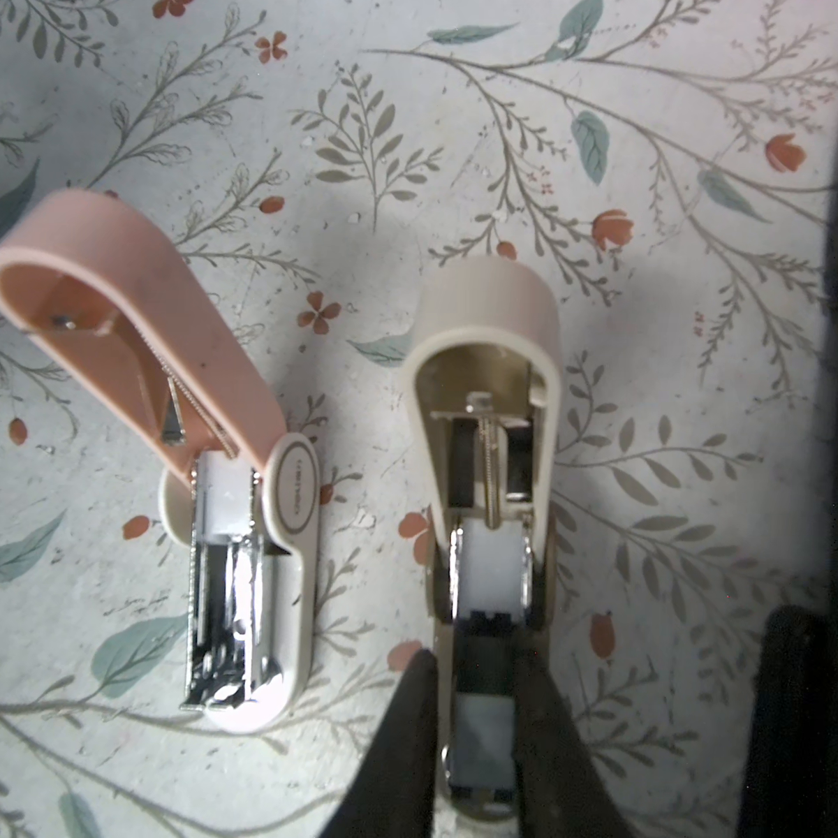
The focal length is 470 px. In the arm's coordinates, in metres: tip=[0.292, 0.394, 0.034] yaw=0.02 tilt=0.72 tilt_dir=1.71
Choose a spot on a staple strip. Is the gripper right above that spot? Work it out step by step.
Staple strip: at (481, 729)
Going straight down, the gripper lands at: (472, 672)
Error right in the image ≈ 0.002 m
Error up in the image ≈ -0.010 m
Image right, in the arm's axes = (cos(yaw), sin(yaw)) = (cos(0.02), sin(0.02)) = (1.000, 0.020)
Image up, in the arm's axes = (-sin(yaw), cos(yaw)) = (-0.020, 1.000)
Move = error right × image right + error up × image up = 0.002 × (1.000, 0.020) + (-0.010) × (-0.020, 1.000) = (0.002, -0.010) m
Goal = tip + move = (0.292, 0.394) + (0.002, -0.010) = (0.294, 0.384) m
Length of the move = √(0.002² + (-0.010)²) = 0.010 m
Lined up (within 0.02 m)? 0.010 < 0.02, so yes
